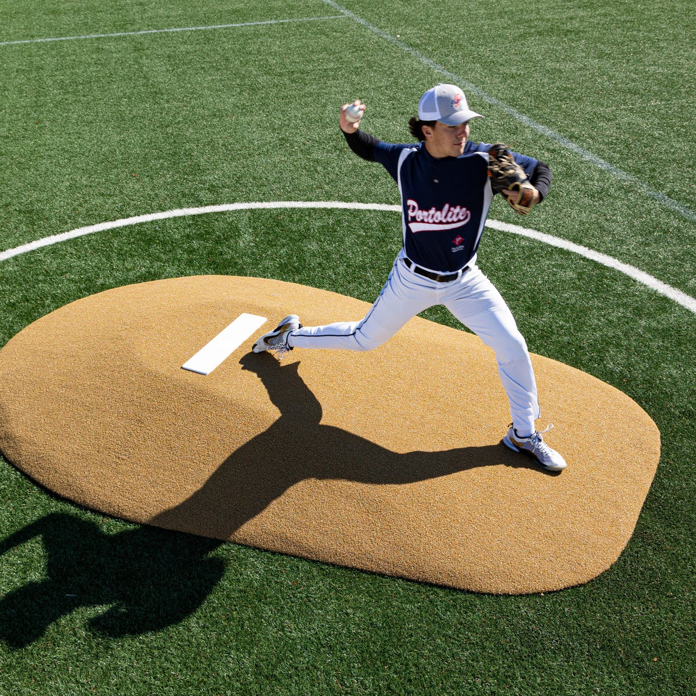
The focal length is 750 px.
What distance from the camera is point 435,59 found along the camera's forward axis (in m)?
12.8

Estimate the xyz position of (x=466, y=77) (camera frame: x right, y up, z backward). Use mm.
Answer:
(1899, 4340, -12047)

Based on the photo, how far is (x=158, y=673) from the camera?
4.03 m

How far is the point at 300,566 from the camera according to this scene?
460 cm

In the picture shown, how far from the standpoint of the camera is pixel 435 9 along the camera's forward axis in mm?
15493

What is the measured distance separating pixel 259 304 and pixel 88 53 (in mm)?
9041

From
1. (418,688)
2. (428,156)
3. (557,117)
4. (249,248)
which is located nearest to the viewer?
(418,688)

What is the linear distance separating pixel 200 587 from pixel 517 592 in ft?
6.15

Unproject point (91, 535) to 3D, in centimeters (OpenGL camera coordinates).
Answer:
(-163, -119, -477)

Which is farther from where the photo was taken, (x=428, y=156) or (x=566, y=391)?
(x=566, y=391)

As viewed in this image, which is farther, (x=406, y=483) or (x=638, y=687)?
(x=406, y=483)

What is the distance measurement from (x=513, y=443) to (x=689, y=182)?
547cm

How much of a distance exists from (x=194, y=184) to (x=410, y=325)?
3895mm

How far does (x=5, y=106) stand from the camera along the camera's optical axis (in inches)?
435

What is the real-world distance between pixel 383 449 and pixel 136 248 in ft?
12.9

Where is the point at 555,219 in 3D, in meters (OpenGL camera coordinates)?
(2.30, 1.43, -8.39)

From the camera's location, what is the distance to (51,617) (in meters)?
4.28

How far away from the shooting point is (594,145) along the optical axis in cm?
1000

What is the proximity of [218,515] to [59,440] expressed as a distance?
1.38 m

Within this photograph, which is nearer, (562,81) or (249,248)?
(249,248)

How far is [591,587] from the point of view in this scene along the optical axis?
4.53 meters

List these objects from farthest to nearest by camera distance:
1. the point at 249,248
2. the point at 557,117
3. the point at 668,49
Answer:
the point at 668,49 → the point at 557,117 → the point at 249,248

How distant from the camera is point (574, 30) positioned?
1401 cm
